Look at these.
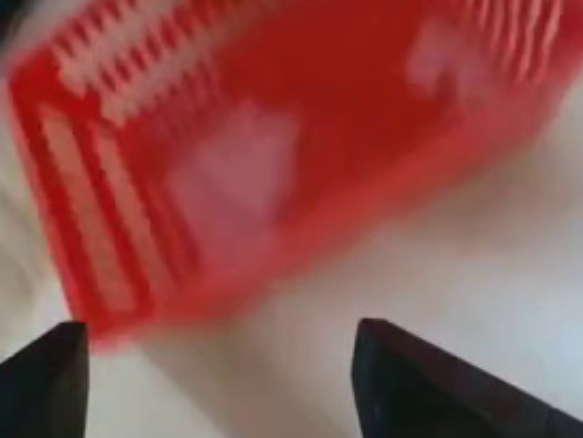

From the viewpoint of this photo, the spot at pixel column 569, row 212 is 21.4 centimeters away.
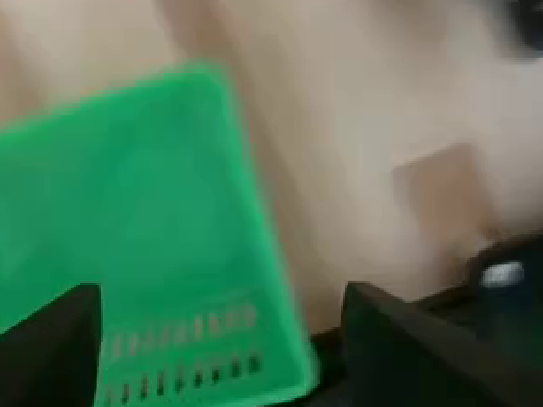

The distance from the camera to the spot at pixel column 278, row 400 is 21.2 centimeters.
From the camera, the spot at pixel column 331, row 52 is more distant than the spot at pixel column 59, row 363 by 14.6 centimeters.
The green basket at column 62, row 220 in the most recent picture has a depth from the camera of 23.2 centimeters.
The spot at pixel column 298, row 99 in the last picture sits 22.4 centimeters from the camera.
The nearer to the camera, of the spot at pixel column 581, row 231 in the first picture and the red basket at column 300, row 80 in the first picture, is the spot at pixel column 581, row 231 in the first picture.
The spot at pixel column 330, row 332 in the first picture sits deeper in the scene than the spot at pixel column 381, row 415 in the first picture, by 12.8 centimeters.
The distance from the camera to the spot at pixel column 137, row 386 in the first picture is 24.1 centimeters.
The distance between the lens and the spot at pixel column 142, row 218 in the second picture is 23.5 centimeters.
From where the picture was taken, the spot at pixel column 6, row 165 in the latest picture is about 22.1 centimeters away.
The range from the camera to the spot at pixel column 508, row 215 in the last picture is 24.8 centimeters.
